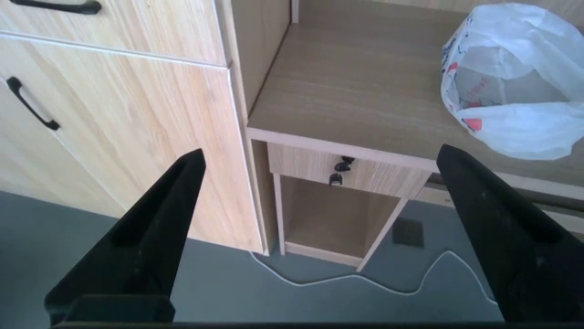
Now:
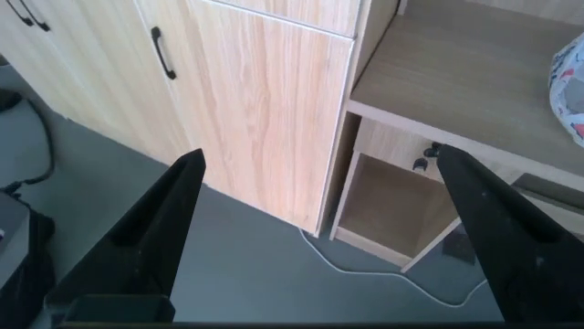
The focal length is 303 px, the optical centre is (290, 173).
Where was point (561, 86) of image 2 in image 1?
[448, 81]
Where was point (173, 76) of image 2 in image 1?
[56, 126]
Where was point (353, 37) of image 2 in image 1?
[227, 65]
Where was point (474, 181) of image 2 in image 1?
on the gripper
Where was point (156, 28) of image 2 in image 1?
[13, 79]
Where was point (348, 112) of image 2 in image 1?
[252, 139]
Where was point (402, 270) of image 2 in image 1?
[358, 269]
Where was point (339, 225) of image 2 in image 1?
[286, 240]
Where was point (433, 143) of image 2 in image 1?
[343, 157]
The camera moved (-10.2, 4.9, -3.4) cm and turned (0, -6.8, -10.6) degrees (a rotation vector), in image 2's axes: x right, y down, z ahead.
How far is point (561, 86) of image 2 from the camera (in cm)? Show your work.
Match in image 1: (448, 81)
Lens distortion: small
Corrected for the turn = (448, 81) rotated by (0, 6.8, 10.6) degrees = (513, 110)
Parallax in x = 513 − 561 = -48 px
Pixels from centre = 513 − 290 = 223 px
Depth = (focal length × move right − pixels from centre × move ahead) ÷ parallax = (303 × (-10.2) − 223 × (-3.4)) ÷ (-48) = (-3090.6 − (-758.2)) ÷ (-48) = -2332.4 ÷ (-48) = 48.6 cm
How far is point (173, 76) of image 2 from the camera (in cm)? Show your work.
Match in image 1: (56, 126)
Lens distortion: small
Corrected for the turn = (56, 126) rotated by (0, 6.8, 10.6) degrees = (120, 94)
Parallax in x = 120 − 173 = -53 px
Pixels from centre = 120 − 290 = -170 px
Depth = (focal length × move right − pixels from centre × move ahead) ÷ parallax = (303 × (-10.2) − (-170) × (-3.4)) ÷ (-53) = (-3090.6 − 578) ÷ (-53) = -3668.6 ÷ (-53) = 69.2 cm
